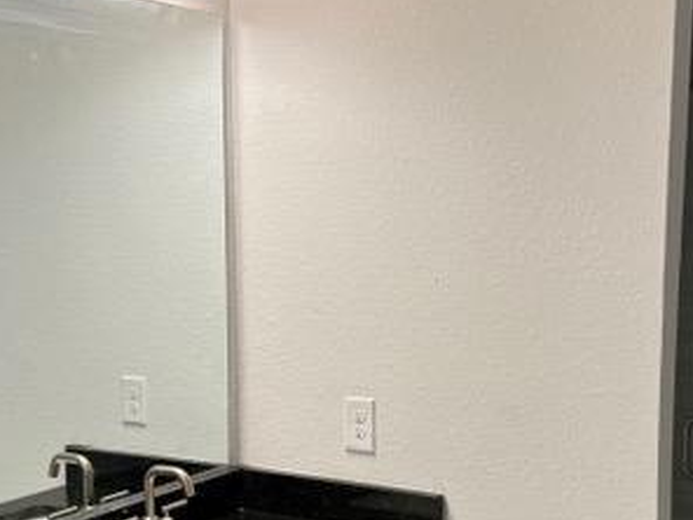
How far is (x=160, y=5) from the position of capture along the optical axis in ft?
8.37

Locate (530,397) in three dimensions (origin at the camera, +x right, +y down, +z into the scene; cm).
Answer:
(38, 28, 233)

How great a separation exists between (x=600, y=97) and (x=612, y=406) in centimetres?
60

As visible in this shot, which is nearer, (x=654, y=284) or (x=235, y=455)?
(x=654, y=284)

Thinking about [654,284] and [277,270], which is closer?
[654,284]

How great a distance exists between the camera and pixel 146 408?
2.58m

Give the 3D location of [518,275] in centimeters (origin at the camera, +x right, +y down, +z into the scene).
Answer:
(35, 3, 234)

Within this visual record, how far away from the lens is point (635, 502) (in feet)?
7.30

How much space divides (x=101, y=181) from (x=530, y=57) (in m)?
0.95

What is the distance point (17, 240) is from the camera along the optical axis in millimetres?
2319

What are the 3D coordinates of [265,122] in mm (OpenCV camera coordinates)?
(-180, -306, 2630)

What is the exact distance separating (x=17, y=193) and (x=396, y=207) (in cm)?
77

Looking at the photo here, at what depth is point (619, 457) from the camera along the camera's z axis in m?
2.24

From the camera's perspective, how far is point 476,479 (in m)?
2.41

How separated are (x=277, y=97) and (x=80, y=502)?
3.21 feet

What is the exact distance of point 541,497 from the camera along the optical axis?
233 cm

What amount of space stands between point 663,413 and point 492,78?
29.7 inches

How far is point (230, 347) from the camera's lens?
8.85 feet

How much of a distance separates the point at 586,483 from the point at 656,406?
22 cm

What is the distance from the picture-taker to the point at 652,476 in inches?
86.8
